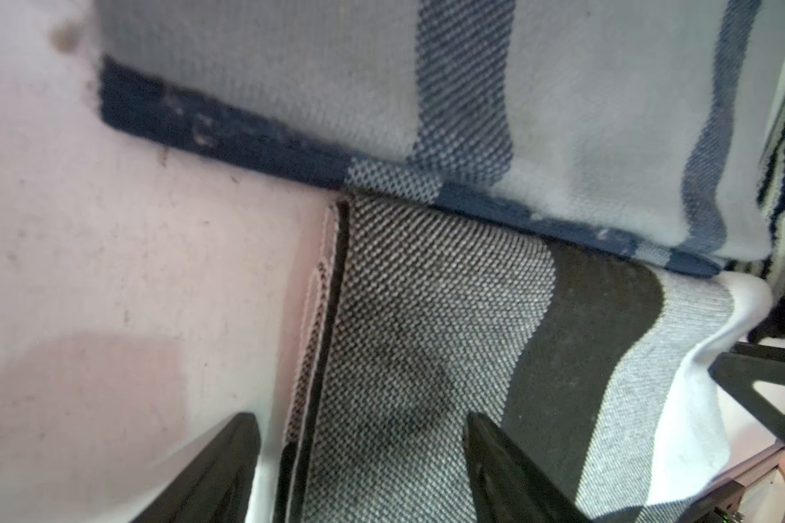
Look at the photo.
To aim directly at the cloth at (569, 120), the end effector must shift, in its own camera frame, up.
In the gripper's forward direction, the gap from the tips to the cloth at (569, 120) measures 4.1 centimeters.
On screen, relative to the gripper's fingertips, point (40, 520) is lower.
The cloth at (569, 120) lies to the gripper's right.
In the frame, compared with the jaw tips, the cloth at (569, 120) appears higher.
